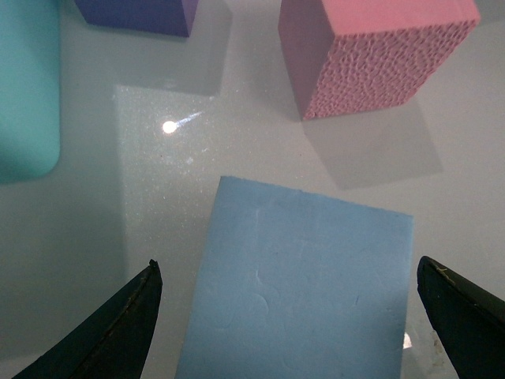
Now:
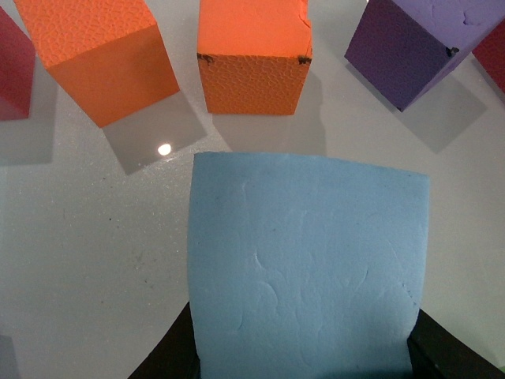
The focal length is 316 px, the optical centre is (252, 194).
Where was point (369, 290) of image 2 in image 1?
moved
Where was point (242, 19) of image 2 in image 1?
out of view
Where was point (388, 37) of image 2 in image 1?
out of view
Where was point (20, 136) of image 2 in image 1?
out of view
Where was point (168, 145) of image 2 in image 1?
out of view
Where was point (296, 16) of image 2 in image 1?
out of view
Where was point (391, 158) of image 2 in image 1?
out of view
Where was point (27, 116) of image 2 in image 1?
out of view
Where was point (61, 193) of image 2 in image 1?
out of view
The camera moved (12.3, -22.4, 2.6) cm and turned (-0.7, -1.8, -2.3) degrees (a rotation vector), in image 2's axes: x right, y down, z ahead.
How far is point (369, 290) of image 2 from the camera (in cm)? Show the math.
In image 1: it moved, so can't triangulate
Depth ≈ 6.8 cm
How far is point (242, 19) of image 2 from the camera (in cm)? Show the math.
In image 1: out of view, so can't triangulate
Depth ≈ 16.5 cm
